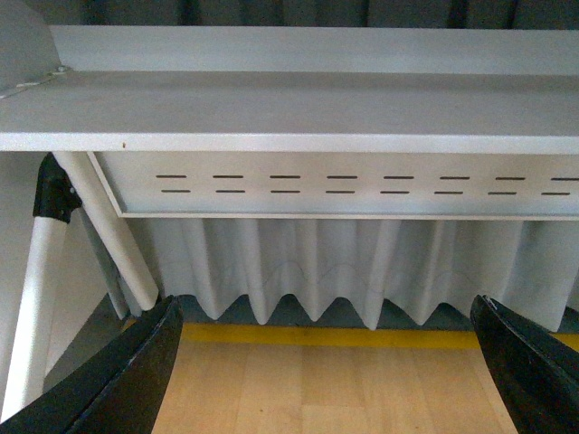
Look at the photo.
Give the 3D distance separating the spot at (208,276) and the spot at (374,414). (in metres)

Approx. 0.415 m.

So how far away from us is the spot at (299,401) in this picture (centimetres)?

Approx. 68.3 cm.

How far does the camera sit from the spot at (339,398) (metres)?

Approx. 0.689 m.

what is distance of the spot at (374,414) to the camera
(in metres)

Approx. 0.658 m.

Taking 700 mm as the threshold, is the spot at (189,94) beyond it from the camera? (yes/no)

No.

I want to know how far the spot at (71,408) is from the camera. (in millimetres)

Approx. 61 mm.

